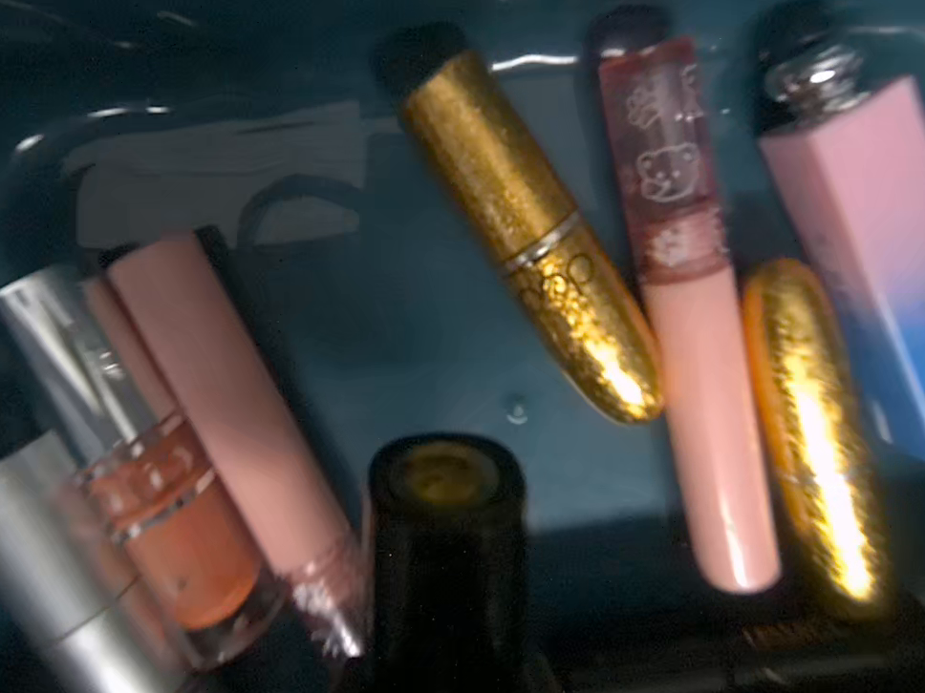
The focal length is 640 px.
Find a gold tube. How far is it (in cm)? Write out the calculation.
Position in the image: (821, 456)
Endpoints: (770, 261), (862, 619)
Apparent span = √((862 - 770)² + (619 - 261)²) = 370 px
Real span ≈ 7.4 cm
Depth = focal length · real span / apparent span = 640 · 7.4 / 370 = 12.8 cm
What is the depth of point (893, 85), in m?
0.109
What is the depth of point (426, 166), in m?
0.127
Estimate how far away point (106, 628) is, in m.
0.117
